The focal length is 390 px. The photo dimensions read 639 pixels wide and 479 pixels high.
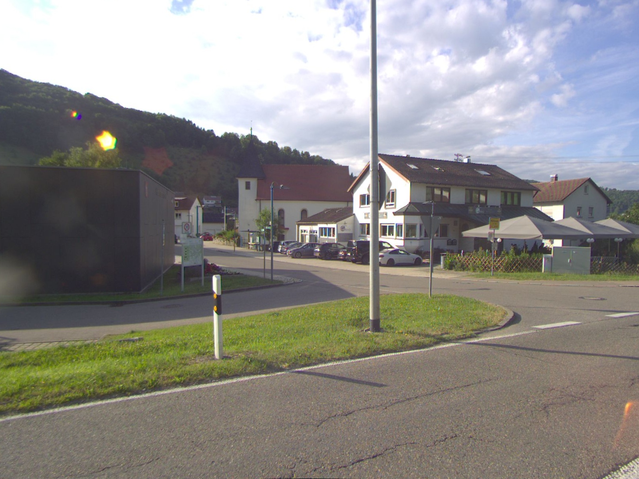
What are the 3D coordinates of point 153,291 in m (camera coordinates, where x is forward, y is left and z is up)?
(16.99, 7.24, -2.20)

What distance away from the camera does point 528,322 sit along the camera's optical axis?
8043 millimetres

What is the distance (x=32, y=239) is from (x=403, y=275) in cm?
1833

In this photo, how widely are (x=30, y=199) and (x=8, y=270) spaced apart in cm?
327

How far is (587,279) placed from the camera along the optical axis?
62.7 ft

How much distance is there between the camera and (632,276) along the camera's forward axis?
19.4m

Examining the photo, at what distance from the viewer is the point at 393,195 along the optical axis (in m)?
37.4

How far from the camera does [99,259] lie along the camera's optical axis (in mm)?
18382

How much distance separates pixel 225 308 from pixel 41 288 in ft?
34.5

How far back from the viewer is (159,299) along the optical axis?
51.9 feet

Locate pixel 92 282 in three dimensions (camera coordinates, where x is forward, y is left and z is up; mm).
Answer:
(18383, 10723, -1961)

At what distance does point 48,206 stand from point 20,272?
10.2 feet

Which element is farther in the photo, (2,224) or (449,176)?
(449,176)

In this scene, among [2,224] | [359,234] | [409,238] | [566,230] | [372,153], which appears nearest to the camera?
[372,153]

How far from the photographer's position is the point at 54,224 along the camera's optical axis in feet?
58.4

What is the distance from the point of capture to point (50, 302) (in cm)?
1518

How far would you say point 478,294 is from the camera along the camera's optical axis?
44.0 feet

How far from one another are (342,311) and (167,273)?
17.3m

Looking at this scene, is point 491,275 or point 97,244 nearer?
point 97,244

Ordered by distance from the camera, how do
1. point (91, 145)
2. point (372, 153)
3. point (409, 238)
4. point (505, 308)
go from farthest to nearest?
point (91, 145)
point (409, 238)
point (505, 308)
point (372, 153)

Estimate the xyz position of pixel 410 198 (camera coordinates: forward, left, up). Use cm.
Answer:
(3562, -821, 355)

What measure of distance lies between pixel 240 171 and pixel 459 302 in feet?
205
